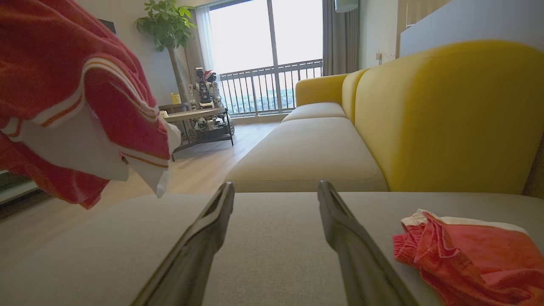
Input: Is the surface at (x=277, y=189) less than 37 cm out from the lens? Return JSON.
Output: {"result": false}
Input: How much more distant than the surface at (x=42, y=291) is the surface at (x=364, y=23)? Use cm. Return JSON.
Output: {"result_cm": 218.6}
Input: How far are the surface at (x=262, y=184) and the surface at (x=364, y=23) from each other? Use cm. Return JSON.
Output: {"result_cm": 266.9}
